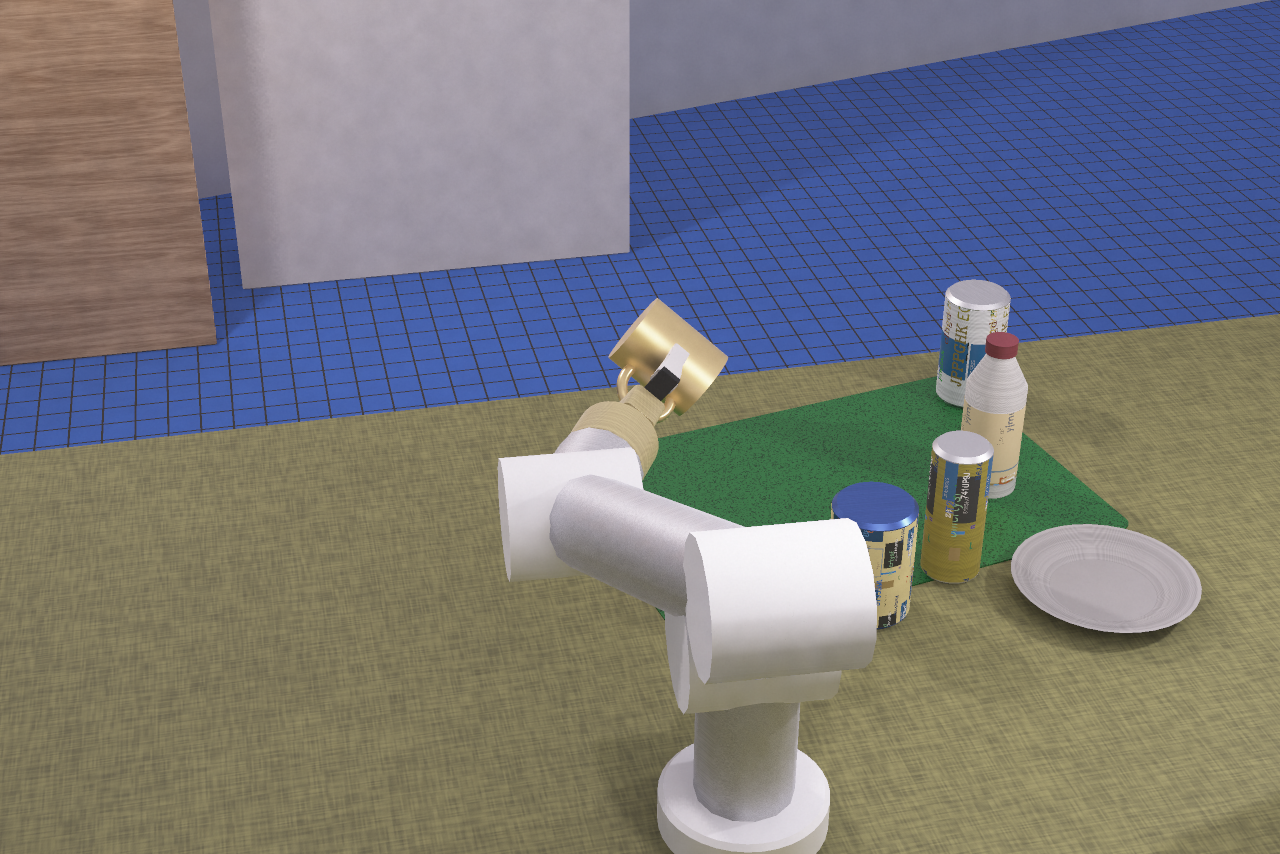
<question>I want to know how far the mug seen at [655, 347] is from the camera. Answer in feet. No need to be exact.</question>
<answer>~5 feet</answer>
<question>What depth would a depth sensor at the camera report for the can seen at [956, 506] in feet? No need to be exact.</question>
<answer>~5 feet</answer>
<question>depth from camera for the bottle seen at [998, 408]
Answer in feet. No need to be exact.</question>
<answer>~6 feet</answer>
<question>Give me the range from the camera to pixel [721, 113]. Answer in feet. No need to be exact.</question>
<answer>~14 feet</answer>
